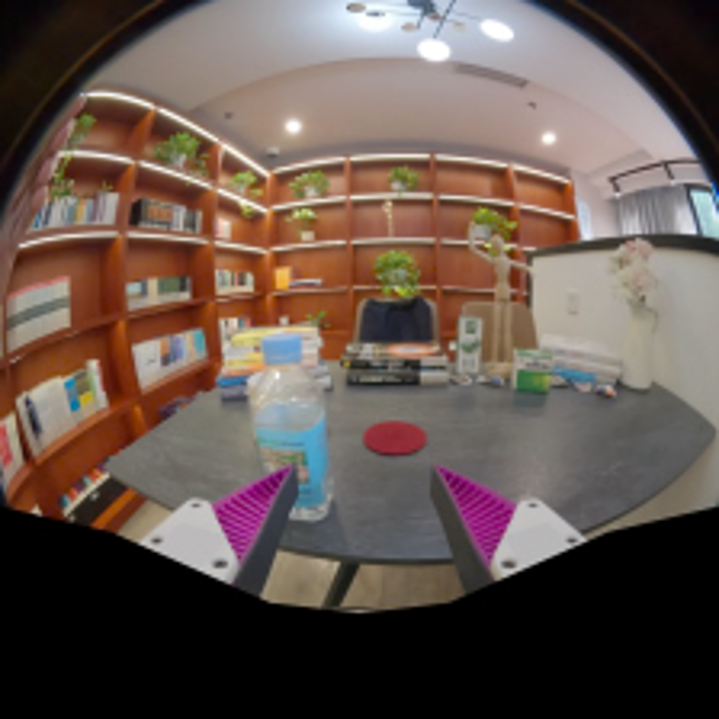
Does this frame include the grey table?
Yes
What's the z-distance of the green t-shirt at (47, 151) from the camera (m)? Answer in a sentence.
No green t-shirt in view, so I can't say.
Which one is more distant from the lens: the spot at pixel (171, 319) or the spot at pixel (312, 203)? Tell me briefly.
The spot at pixel (312, 203), by depth.
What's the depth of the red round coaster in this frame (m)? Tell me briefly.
Roughly 0.37 meters from the viewpoint.
